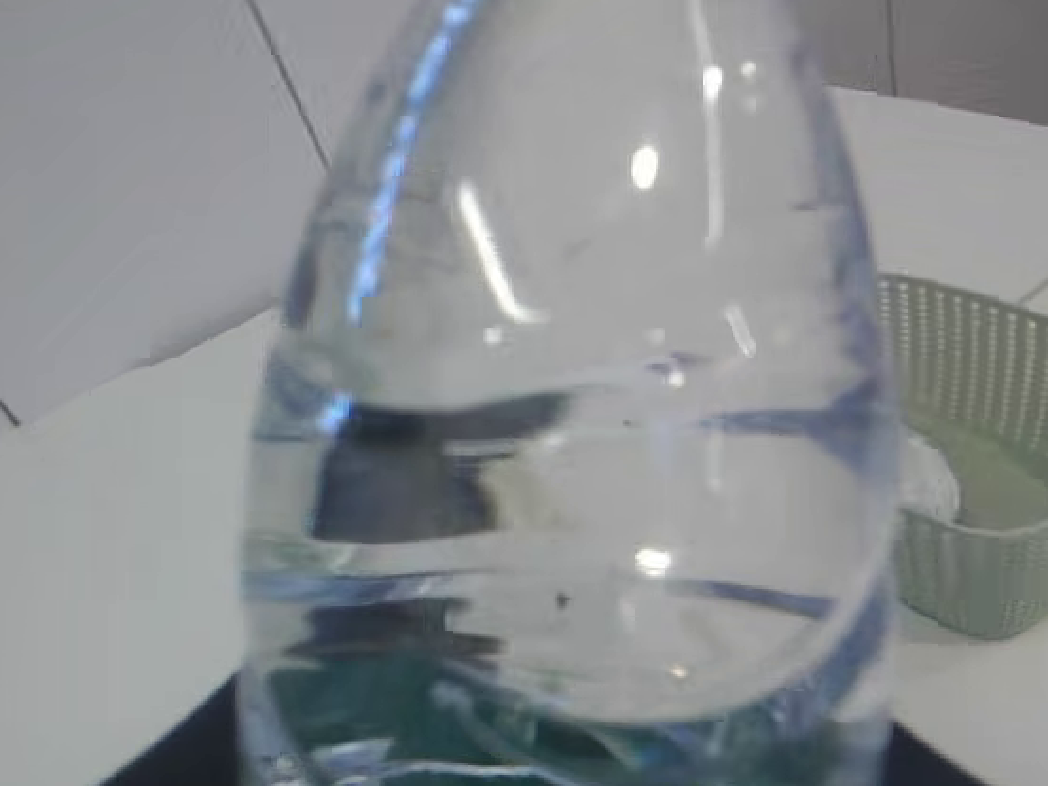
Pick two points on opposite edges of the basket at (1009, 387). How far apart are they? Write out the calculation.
Real span ≈ 18.5 cm
Edge pixels: (999, 302), (999, 637)
Span in the image = 637 - 302 = 335 px
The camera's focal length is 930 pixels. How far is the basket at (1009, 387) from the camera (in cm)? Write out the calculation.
Distance = focal length * real span / span in the image = 930 * 18.5 / 335 = 51.4 cm
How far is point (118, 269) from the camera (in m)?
0.91
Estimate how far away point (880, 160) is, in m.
0.86
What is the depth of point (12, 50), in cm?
77.4
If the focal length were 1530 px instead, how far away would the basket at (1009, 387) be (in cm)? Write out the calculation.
Distance = focal length * real span / span in the image = 1530 * 18.5 / 335 = 84.5 cm
